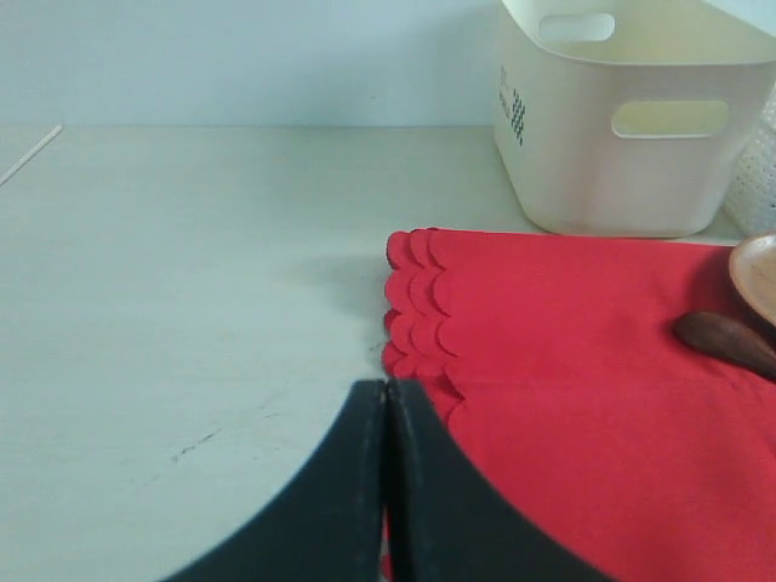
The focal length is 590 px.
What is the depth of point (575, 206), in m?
0.46
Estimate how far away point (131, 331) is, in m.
0.39
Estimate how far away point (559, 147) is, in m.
0.44
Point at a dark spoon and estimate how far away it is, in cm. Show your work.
Position in the image: (723, 338)
Opposite edges: (721, 359), (736, 320)
Size in the image = √((736 − 721)² + (359 − 320)²) = 42 px
Physical size ≈ 2.7 cm
Distance from the camera = focal length × physical size ÷ size in the image = 590 × 2.7 ÷ 42 = 37.9 cm
